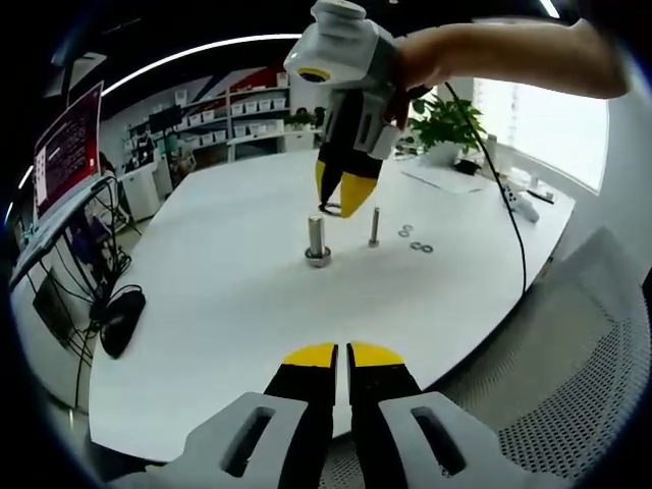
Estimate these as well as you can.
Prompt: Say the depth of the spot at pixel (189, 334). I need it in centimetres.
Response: 19.0 cm

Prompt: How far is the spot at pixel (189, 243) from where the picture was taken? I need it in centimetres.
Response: 34.2 cm

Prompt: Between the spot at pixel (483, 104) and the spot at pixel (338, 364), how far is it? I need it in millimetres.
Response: 2876 mm

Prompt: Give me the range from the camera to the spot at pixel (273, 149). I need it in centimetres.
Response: 431.1 cm

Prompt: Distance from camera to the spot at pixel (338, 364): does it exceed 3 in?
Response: yep

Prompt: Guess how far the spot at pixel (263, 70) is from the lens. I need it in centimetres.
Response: 363.2 cm

